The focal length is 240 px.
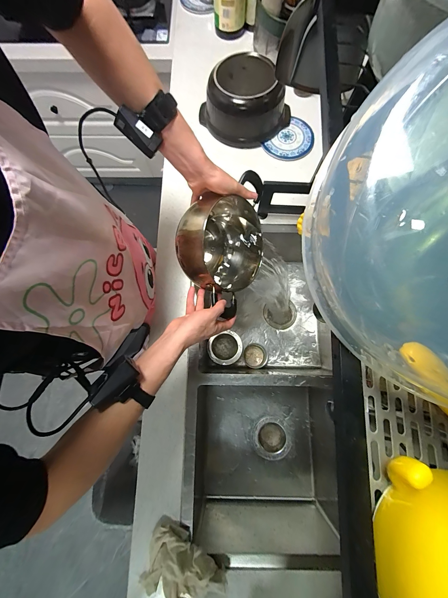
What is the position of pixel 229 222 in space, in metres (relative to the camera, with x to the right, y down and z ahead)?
(0.014, -0.178, 0.553)

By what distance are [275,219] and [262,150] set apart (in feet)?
0.77

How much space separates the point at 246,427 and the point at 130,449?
1.145 ft

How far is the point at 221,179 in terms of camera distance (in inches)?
17.42

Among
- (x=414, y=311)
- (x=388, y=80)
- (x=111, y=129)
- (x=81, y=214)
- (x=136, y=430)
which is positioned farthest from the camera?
(x=111, y=129)

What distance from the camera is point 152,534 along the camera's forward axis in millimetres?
477

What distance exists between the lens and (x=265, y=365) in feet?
2.43

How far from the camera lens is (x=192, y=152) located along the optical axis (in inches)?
15.99

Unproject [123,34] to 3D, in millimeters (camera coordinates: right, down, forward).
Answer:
(-132, -349, 314)

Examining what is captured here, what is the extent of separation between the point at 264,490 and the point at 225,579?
228mm

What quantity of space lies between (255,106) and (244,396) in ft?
2.65

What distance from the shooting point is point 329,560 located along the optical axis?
468 mm

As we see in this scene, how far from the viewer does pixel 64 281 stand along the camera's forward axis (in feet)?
0.89

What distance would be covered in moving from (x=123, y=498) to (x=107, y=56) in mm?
886

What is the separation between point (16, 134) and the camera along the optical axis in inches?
8.55

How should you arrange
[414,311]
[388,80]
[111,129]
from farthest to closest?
1. [111,129]
2. [414,311]
3. [388,80]

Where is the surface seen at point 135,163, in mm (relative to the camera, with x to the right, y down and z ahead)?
(-547, -839, 1476)

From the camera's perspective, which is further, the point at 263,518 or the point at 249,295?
the point at 249,295

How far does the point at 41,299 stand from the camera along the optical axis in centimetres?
24.7

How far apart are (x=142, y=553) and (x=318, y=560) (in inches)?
13.75

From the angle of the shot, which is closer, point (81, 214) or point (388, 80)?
point (388, 80)

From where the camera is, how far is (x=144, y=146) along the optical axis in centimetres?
37.1

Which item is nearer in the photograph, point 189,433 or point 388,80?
point 388,80
